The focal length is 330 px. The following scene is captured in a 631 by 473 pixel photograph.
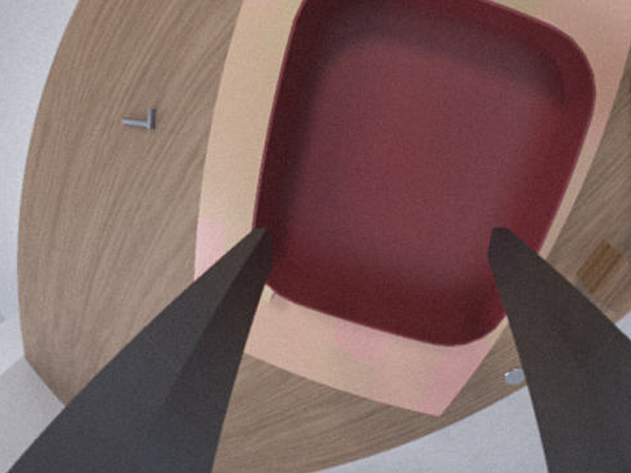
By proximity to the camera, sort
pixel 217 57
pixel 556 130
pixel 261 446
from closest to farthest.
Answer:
pixel 556 130
pixel 217 57
pixel 261 446

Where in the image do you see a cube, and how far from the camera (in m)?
(610, 276), 0.154 m

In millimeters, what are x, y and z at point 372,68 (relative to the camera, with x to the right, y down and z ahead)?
(32, -101, 180)

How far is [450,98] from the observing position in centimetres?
17.3

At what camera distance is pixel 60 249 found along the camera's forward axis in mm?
369

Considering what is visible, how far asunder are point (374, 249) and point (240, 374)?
8.55 inches

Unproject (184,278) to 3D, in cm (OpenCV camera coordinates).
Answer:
(-12.5, 4.1, 30.0)

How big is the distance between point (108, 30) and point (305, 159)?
0.23m

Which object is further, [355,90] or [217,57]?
[217,57]

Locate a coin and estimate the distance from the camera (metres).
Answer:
(514, 375), 0.242 metres

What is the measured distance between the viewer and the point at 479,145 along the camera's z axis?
179 mm

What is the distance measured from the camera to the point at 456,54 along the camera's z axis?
16.1 cm

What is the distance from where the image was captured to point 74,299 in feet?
1.32

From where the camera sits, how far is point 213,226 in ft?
0.87

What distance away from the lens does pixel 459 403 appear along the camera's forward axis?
273mm

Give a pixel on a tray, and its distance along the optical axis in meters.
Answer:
[415, 151], 0.193 meters

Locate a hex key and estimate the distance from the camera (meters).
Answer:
(142,121), 0.241 meters

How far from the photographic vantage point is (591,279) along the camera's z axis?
0.565ft

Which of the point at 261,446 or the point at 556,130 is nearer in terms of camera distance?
the point at 556,130

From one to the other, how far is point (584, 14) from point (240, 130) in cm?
25.0

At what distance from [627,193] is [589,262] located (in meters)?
0.06
